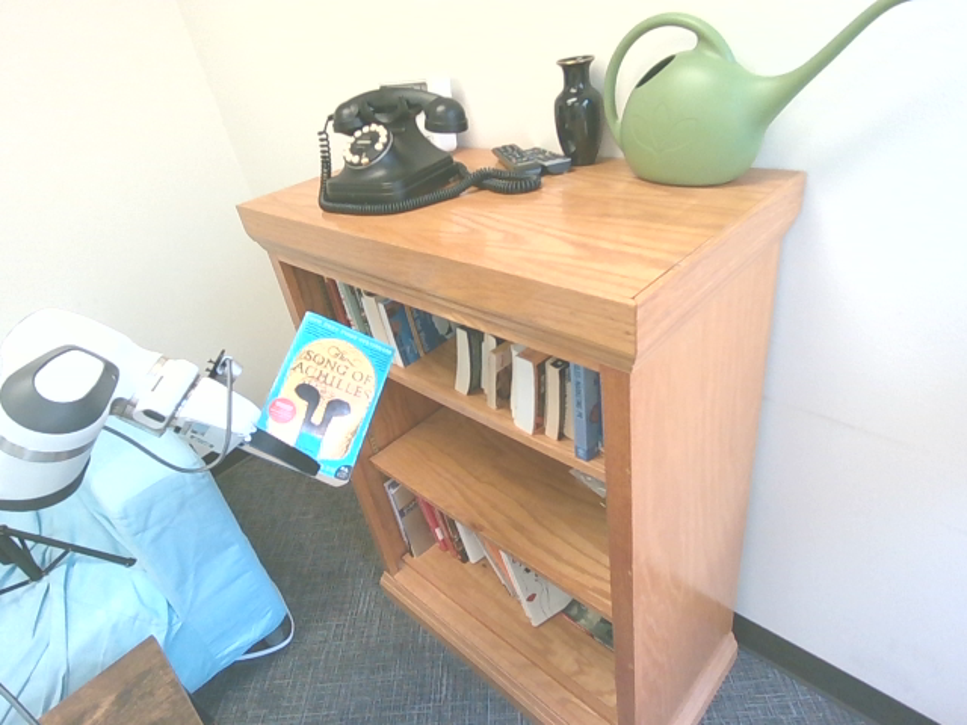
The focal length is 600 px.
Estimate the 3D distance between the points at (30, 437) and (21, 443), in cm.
1.4
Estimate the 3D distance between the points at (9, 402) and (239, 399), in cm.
20.0
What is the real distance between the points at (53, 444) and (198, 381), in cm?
14.2
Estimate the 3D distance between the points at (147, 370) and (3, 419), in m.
0.137
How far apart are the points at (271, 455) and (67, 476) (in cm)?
20.5
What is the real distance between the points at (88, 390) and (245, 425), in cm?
15.1
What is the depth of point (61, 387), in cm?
57.7
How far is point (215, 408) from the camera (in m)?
0.640
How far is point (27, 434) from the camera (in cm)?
56.3
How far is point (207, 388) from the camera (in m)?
0.645
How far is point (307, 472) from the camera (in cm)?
75.1
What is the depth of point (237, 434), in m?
0.652
